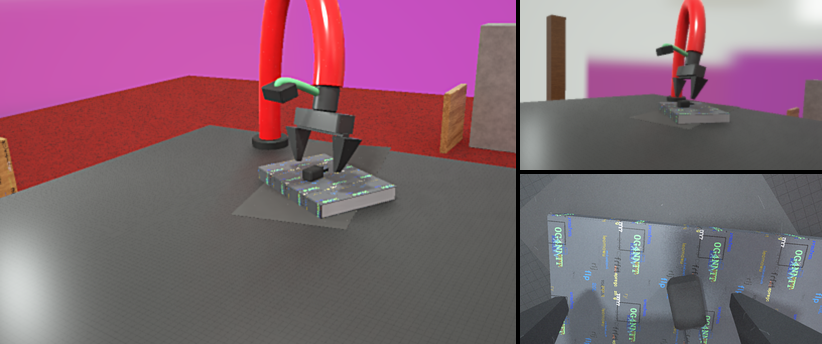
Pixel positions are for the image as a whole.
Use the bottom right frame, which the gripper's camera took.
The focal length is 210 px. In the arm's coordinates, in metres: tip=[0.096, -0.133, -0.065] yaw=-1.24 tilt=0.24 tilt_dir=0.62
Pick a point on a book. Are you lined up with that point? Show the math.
Book: pixel (641, 264)
Where the gripper would land: (655, 283)
Error right in the image ≈ -0.010 m
Error up in the image ≈ 0.016 m
Image right, in the arm's axes = (cos(yaw), sin(yaw)) = (cos(-1.24), sin(-1.24)) = (0.325, -0.946)
Image up, in the arm's axes = (-sin(yaw), cos(yaw)) = (0.946, 0.325)
Move = error right × image right + error up × image up = -0.010 × (0.325, -0.946) + 0.016 × (0.946, 0.325) = (0.012, 0.015) m
Target = tip + move = (0.096, -0.133) + (0.012, 0.015) = (0.108, -0.118) m
Distance to move = √(0.012² + 0.015²) = 0.019 m
Lined up (within 0.02 m)? 0.019 < 0.02, so yes
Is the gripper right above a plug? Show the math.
Plug: pixel (686, 303)
Where the gripper would land: (655, 283)
Error right in the image ≈ 0.025 m
Error up in the image ≈ -0.007 m
Image right, in the arm's axes = (cos(yaw), sin(yaw)) = (cos(-1.24), sin(-1.24)) = (0.325, -0.946)
Image up, in the arm's axes = (-sin(yaw), cos(yaw)) = (0.946, 0.325)
Move = error right × image right + error up × image up = 0.025 × (0.325, -0.946) + (-0.007) × (0.946, 0.325) = (0.002, -0.026) m
Target = tip + move = (0.096, -0.133) + (0.002, -0.026) = (0.098, -0.159) m
Distance to move = √(0.002² + (-0.026)²) = 0.026 m
Lined up (within 0.02 m)? 0.026 ≥ 0.02, so no
